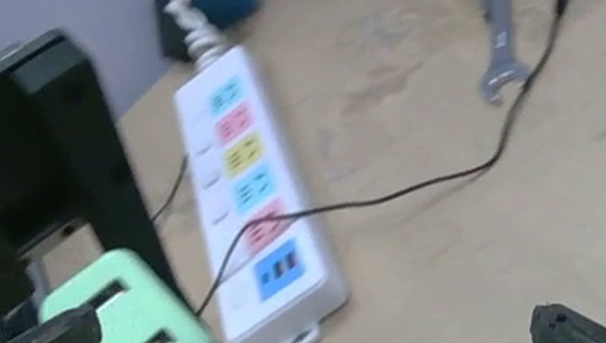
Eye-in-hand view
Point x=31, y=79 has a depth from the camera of 0.219 m.
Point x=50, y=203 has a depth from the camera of 0.278 m.
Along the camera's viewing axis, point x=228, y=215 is 0.559 m out.
